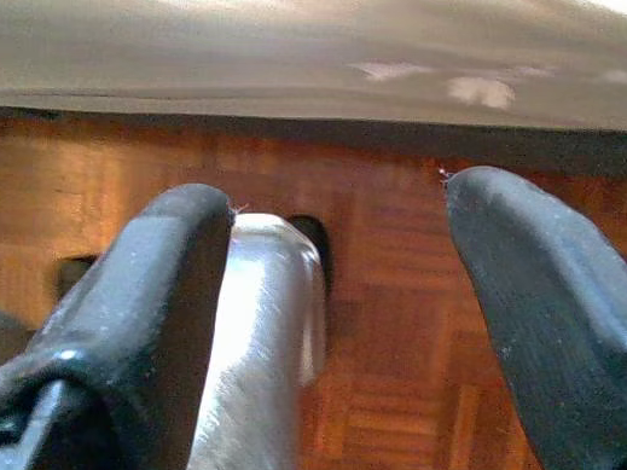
The depth of the surface at column 544, row 410 is 0.066 m.
The depth at the surface at column 121, row 261 is 0.065 m.
The distance from the surface at column 470, row 427 to the surface at column 105, row 180 is 0.602 m.
